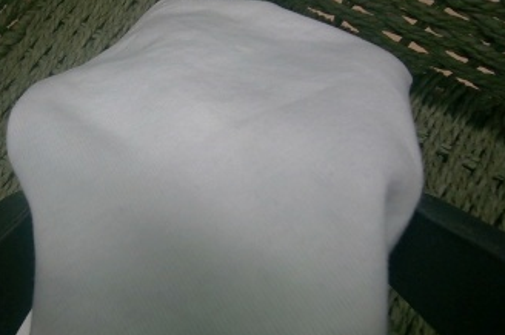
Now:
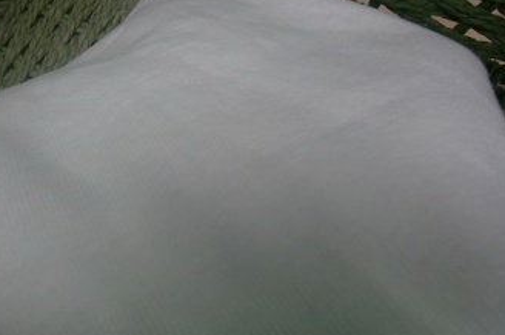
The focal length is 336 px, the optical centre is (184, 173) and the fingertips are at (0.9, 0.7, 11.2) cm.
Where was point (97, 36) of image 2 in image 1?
[110, 41]
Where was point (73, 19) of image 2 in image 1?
[89, 26]
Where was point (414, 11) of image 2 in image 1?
[369, 27]
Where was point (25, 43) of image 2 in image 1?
[48, 46]
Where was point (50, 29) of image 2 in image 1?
[69, 35]
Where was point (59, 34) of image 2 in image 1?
[77, 39]
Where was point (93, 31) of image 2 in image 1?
[106, 37]
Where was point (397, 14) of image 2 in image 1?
[357, 29]
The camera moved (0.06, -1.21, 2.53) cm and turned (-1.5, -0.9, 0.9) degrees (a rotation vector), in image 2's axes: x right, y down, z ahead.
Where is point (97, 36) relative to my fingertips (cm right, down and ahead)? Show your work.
Match in image 1: (110, 41)
Lens distortion: small, but the shift is too small to rely on once the turn is undone
Depth ≈ 13.7 cm
Right of the camera = (x − centre x) × depth / focal length = (97 − 184) × 13.7 / 336 = -3.5 cm
Down from the camera = (y − centre y) × depth / focal length = (36 − 173) × 13.7 / 336 = -5.6 cm
From the fingertips = (right, down, depth) − fingertips = (-3.5, -5.6, 13.7) − (0.9, 0.7, 11.2) = (-4.4, -6.3, 2.5) cm
Would the fingertips close on that exact spot? no
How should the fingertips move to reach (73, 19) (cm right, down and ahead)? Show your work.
Match in image 1: (89, 26)
Lens distortion: small
With the camera's turn undone = (89, 26) rotated by (1.5, 0.9, -0.9) degrees = (91, 18)
Shift in x = 91 − 73 = 18 px
Pixels from centre = 91 − 184 = -93 px
Depth = (focal length × move right − pixels from centre × move ahead) / shift = (336 × 0.06 − (-93) × 2.53) / 18 = (20.16 − (-235.29)) / 18 = 255.45 / 18 = 14.2 cm
Right of the camera = (x − centre x) × depth / focal length = (73 − 184) × 14.2 / 336 = -4.7 cm
Down from the camera = (y − centre y) × depth / focal length = (19 − 173) × 14.2 / 336 = -6.5 cm
From the fingertips = (right, down, depth) − fingertips = (-4.7, -6.5, 14.2) − (0.9, 0.7, 11.2) = (-5.6, -7.2, 3.0) cm
Would the fingertips close on that exact spot? no
